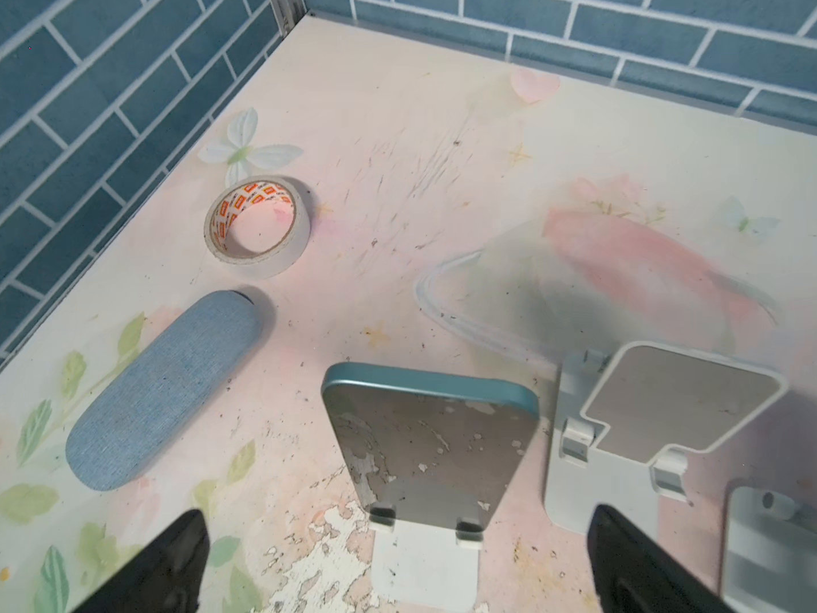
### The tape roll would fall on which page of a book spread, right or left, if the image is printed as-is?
left

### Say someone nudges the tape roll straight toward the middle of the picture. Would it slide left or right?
right

